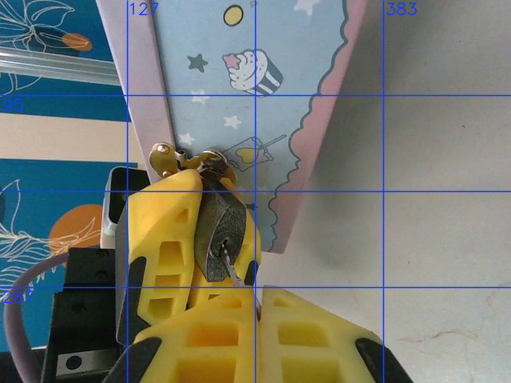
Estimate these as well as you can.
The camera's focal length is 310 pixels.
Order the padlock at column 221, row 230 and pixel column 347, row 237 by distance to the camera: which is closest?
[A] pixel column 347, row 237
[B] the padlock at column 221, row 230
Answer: [B]
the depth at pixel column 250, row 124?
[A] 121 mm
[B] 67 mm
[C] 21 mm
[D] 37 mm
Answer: [A]
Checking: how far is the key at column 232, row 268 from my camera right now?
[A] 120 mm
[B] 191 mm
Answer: [A]
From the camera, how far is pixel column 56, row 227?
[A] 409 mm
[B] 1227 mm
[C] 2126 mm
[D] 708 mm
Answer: [D]
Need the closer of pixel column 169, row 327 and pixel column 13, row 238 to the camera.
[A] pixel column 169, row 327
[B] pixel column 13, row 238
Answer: [A]
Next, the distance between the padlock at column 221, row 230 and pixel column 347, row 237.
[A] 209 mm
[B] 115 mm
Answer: [B]
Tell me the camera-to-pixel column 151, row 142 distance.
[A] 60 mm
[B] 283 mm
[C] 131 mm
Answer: [C]
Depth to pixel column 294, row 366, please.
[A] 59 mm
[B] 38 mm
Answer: [A]
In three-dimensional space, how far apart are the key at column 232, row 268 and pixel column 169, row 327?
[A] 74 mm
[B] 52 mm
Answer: [B]
